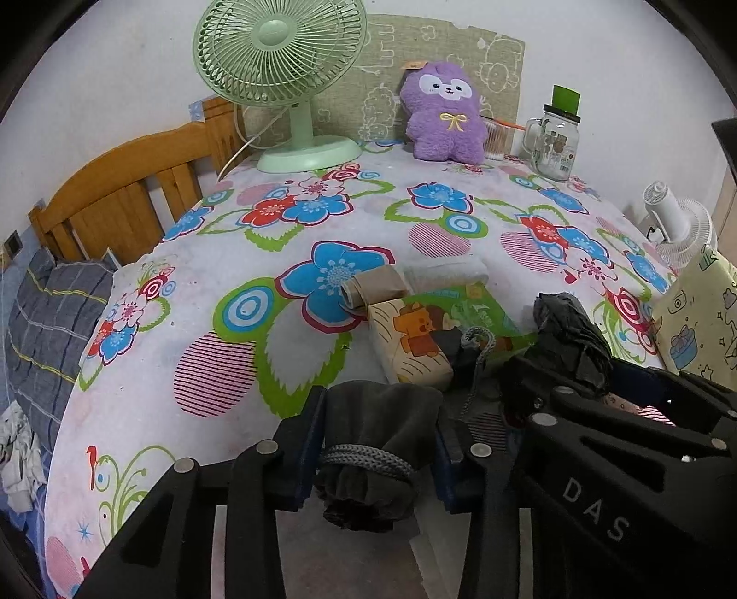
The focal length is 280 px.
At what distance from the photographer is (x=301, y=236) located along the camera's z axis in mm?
234

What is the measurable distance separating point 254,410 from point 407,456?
8.5cm

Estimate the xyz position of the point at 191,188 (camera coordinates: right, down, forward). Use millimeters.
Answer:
(-404, -299, 490)

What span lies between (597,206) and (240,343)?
0.544 metres

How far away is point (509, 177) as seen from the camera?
36.8cm

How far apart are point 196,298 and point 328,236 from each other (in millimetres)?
121

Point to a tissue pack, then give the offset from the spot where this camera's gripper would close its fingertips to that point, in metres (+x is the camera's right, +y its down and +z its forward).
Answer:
(414,336), offset (0.020, -0.028, 0.003)

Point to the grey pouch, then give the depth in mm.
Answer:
[375,429], 93 mm

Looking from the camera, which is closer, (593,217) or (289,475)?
(289,475)

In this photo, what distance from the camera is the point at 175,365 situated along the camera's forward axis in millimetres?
147

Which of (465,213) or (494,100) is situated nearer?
(465,213)

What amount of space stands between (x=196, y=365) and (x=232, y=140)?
1.639 ft

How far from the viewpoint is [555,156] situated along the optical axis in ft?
1.187

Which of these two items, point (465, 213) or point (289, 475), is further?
point (465, 213)

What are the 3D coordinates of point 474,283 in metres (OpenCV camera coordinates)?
(0.061, -0.023, 0.160)

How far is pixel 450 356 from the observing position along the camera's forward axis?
0.410ft

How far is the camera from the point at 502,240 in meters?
0.235

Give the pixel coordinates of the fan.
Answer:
(281,83)

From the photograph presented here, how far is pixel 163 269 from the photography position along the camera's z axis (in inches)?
8.38

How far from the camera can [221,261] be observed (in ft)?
0.704
